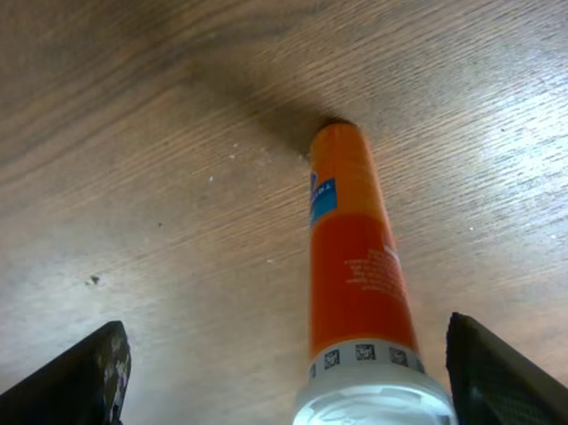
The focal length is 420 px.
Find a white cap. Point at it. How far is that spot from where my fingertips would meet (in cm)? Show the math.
Where the fingertips would meet: at (270, 344), depth ≈ 9.5 cm
White cap: at (383, 394), depth ≈ 8.8 cm
Ahead = object depth − fingertip depth = 8.8 − 9.5 = -0.7 cm
Right of the fingertips ≈ 2.4 cm
Down from the fingertips ≈ 0.8 cm
Distance = √(ahead² + right² + down²) = √((-0.7)² + 2.4² + 0.8²) = 2.6 cm
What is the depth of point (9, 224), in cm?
23.5
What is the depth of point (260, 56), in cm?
18.1
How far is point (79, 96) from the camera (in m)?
0.194
